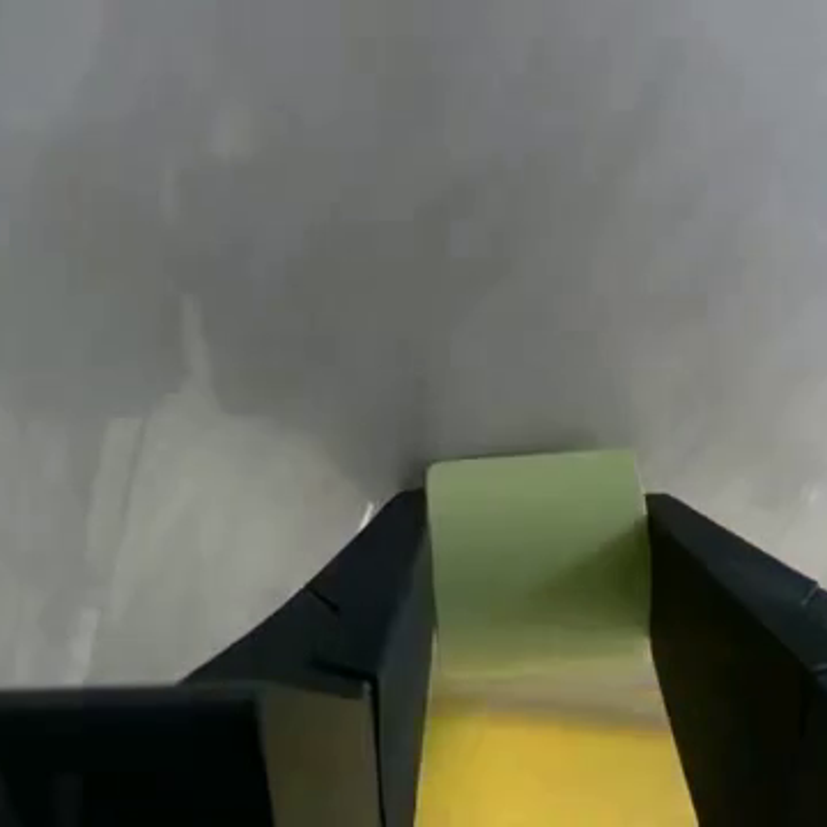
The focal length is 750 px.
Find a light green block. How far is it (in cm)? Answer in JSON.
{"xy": [534, 540], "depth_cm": 9.4}
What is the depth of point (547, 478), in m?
0.10
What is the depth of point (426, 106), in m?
0.08
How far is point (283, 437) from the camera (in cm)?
9.6
